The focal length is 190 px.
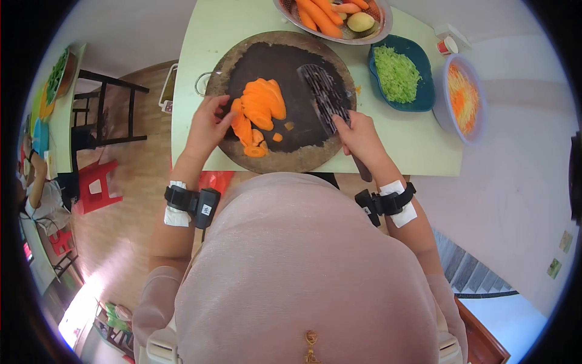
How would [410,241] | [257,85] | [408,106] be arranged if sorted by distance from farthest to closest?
[408,106]
[257,85]
[410,241]

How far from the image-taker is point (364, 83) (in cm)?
42.8

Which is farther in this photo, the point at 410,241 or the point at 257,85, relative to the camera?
the point at 257,85

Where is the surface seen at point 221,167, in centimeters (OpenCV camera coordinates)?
(-19.6, -2.7, 43.3)

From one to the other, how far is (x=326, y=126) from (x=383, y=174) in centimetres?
17.0

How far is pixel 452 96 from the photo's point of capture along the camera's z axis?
1.301 feet

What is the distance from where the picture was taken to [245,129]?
1.189ft

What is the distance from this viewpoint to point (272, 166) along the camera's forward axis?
0.401m

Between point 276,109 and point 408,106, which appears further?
point 408,106

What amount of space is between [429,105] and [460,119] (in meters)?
0.144

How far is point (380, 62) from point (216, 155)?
488 millimetres

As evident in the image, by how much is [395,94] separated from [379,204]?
32.4 cm

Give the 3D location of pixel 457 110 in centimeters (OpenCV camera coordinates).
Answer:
(49.3, -21.4, 40.1)

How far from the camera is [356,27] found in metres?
0.359

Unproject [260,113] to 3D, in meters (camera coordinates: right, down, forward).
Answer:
(-0.083, -0.131, 0.356)

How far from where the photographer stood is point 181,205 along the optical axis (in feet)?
0.832

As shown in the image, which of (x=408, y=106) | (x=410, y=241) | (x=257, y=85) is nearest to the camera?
(x=410, y=241)

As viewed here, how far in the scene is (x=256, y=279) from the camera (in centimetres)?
13.4

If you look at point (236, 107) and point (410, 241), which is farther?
point (236, 107)

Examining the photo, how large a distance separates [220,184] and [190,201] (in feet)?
2.508

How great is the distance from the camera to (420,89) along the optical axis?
42.1 cm

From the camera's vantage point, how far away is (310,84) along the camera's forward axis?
1.138 ft

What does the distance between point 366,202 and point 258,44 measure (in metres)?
0.404
